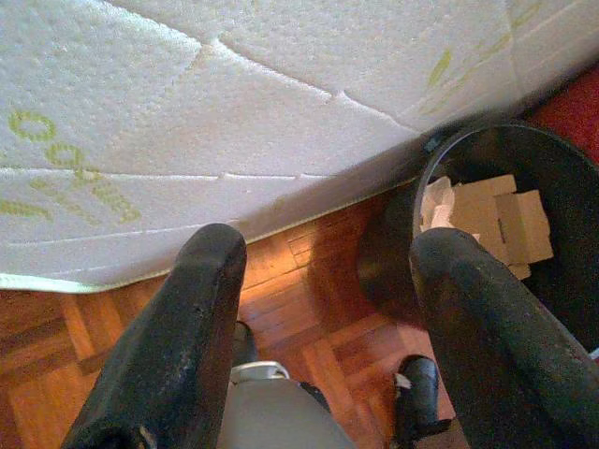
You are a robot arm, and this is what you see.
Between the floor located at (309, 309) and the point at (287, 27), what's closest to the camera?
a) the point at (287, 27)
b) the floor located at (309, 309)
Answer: a
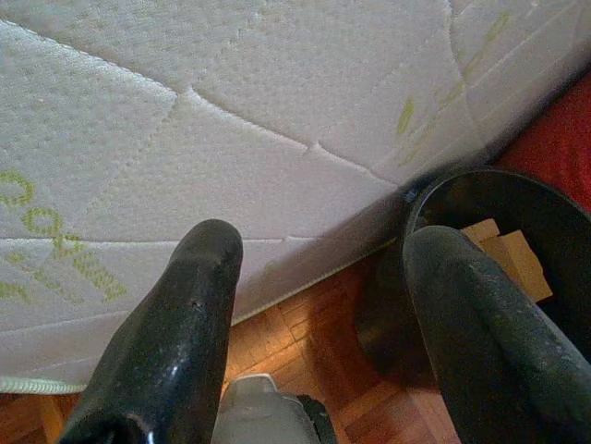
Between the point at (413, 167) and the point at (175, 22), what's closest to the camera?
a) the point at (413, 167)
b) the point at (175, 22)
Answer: b
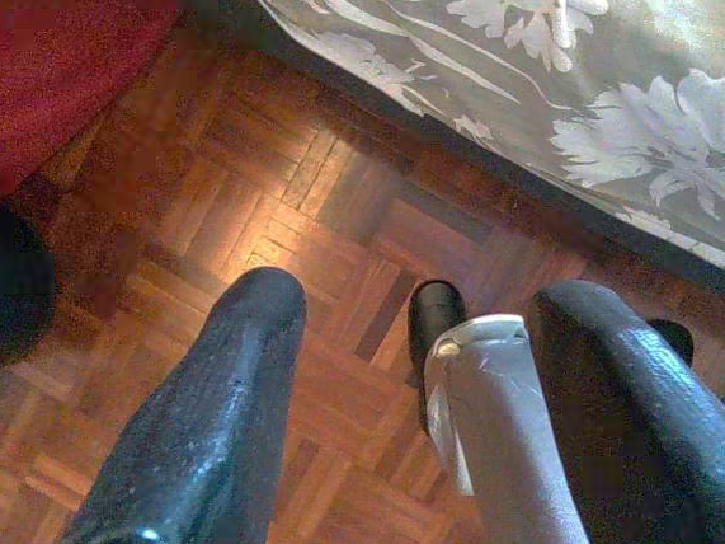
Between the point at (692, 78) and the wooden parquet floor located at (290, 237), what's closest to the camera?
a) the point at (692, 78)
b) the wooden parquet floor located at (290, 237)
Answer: a
